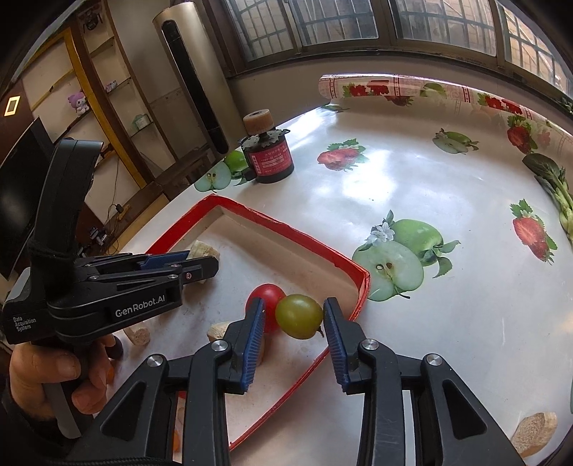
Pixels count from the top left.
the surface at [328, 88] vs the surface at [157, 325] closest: the surface at [157, 325]
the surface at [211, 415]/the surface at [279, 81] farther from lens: the surface at [279, 81]
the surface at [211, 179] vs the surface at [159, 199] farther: the surface at [159, 199]
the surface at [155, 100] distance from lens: 53.7 inches
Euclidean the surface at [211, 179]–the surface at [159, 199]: 58.7 inches
